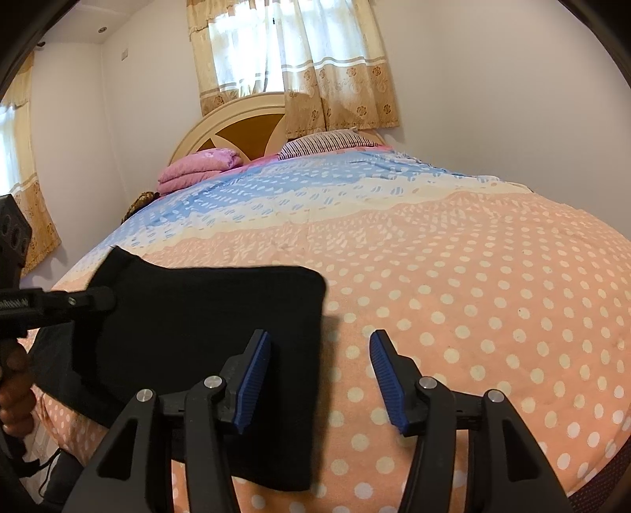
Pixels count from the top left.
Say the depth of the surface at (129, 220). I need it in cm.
102.7 cm or so.
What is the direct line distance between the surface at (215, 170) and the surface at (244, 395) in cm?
It comes to 160.3 cm.
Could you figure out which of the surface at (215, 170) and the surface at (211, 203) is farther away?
The surface at (215, 170).
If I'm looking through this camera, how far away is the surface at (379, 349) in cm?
I'd estimate 10.2 cm.
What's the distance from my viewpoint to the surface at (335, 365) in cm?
Somewhere near 14.7 cm.
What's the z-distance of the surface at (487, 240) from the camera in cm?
Somewhere near 19.8 cm.
